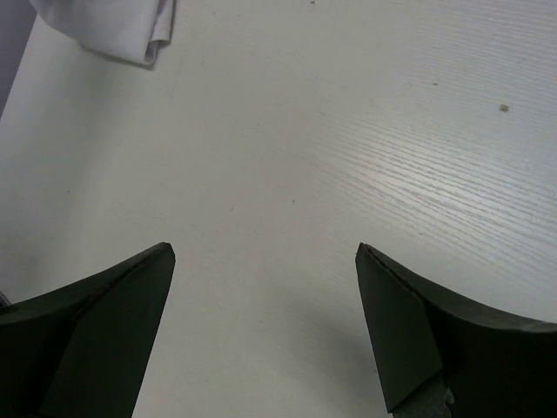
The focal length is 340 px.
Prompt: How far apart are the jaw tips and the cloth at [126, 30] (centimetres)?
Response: 41.8 cm

